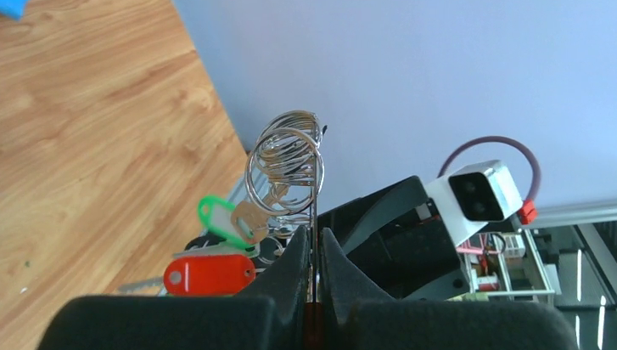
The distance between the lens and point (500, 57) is 65 cm.
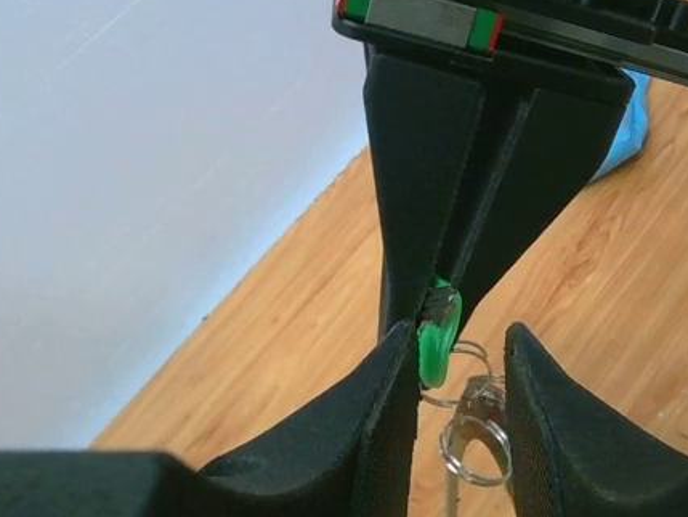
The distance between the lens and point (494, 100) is 13 cm.
